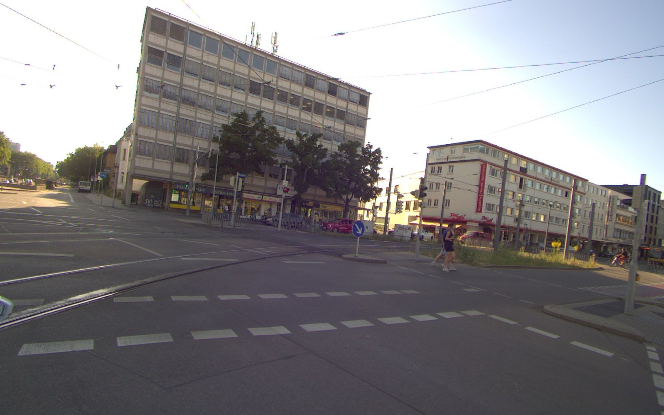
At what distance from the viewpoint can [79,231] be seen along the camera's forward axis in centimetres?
1115

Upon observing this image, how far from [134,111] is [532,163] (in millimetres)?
64537

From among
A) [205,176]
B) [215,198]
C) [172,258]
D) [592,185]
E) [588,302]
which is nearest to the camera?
[172,258]

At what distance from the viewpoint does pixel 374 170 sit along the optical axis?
141 ft

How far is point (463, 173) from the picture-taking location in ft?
183

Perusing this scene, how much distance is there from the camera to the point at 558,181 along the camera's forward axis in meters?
68.8

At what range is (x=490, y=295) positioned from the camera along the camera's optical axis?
8796 millimetres

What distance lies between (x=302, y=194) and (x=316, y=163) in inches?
332

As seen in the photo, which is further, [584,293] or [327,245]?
[327,245]

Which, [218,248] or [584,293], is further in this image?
[584,293]

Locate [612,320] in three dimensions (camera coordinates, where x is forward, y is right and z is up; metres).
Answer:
(7.64, 6.25, -2.23)

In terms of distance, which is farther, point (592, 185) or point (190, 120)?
point (592, 185)

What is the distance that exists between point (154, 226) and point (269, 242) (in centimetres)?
621

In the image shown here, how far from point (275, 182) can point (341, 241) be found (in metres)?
23.8

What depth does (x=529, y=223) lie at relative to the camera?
209 ft

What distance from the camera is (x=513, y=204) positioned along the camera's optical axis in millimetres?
60126

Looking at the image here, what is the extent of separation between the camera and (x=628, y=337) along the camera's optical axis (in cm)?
631

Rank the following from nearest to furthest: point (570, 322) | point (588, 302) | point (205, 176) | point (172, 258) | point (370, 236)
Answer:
point (570, 322) → point (172, 258) → point (588, 302) → point (370, 236) → point (205, 176)

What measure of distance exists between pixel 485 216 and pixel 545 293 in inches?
1926

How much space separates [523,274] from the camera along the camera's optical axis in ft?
49.7

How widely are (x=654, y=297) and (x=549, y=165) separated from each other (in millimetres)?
60127

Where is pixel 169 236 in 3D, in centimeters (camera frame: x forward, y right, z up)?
(1286, -616, -72)

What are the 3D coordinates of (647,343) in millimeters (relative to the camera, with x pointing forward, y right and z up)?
(6068, 5580, -2170)
